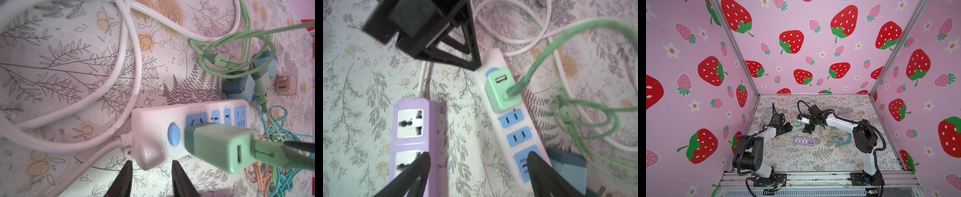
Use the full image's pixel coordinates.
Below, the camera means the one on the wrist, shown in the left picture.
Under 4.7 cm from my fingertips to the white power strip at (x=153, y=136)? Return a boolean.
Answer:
True
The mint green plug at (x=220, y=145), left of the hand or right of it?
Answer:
Right.
